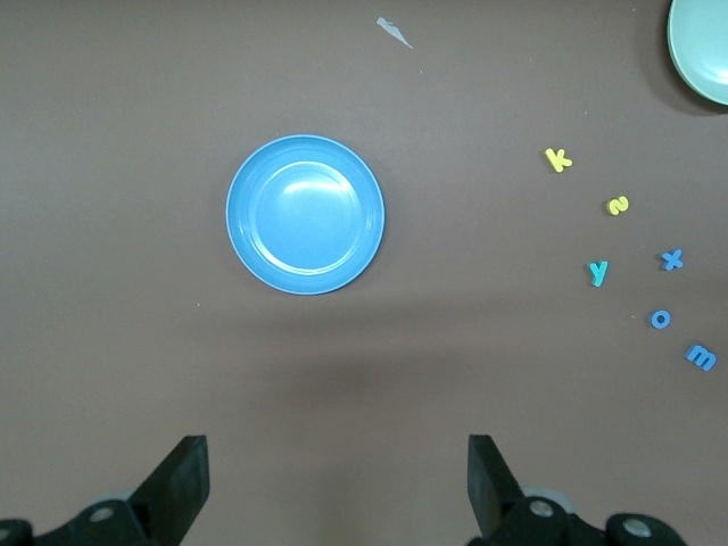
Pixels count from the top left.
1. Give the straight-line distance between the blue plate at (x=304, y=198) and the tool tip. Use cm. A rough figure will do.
44
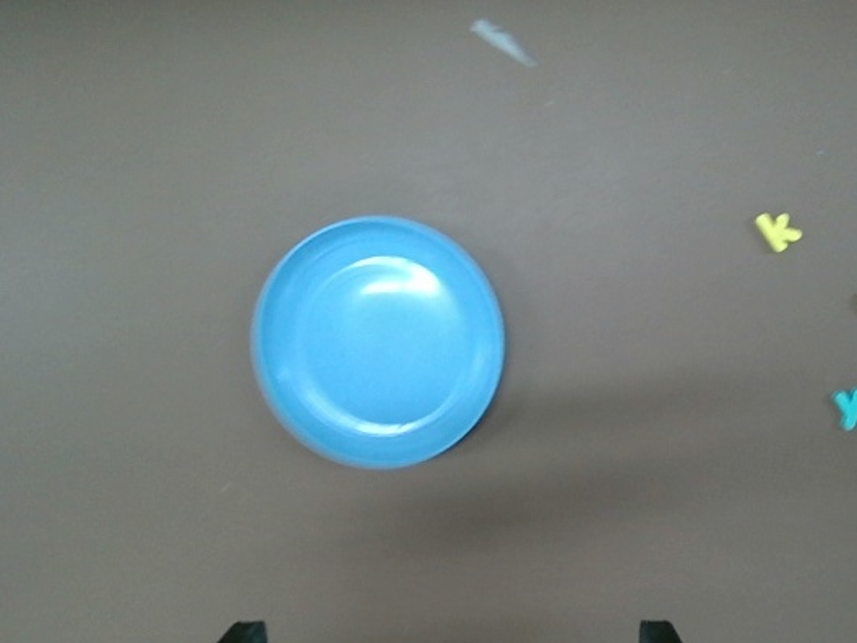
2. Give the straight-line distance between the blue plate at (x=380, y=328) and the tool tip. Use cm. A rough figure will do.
38
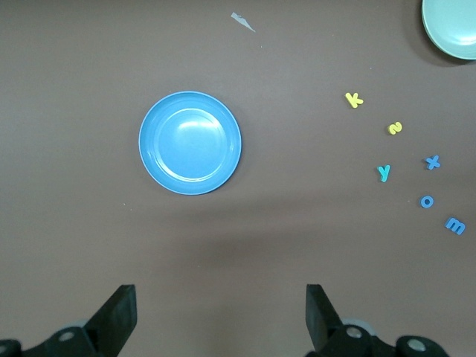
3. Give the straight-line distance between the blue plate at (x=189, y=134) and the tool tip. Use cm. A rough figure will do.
44
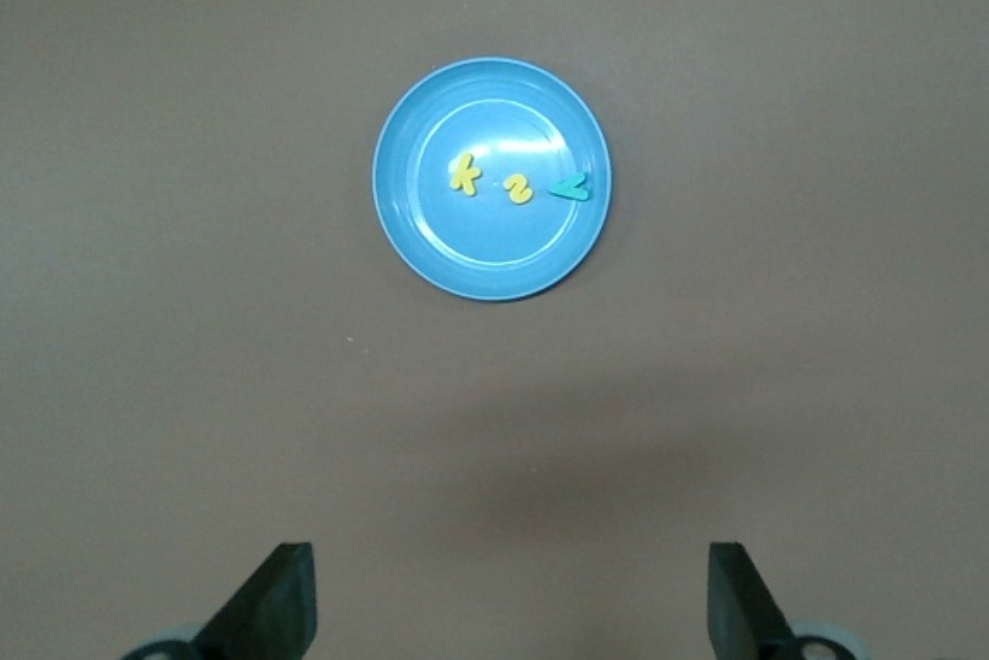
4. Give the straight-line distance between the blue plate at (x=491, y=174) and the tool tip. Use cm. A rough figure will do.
44
